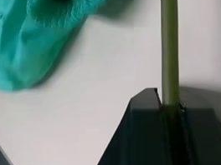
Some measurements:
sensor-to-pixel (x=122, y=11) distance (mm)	139
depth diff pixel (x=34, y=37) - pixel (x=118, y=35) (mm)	28
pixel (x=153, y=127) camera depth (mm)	71
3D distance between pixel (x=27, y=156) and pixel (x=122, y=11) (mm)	128
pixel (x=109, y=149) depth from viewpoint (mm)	71
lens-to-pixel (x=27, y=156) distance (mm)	221
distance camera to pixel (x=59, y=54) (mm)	183
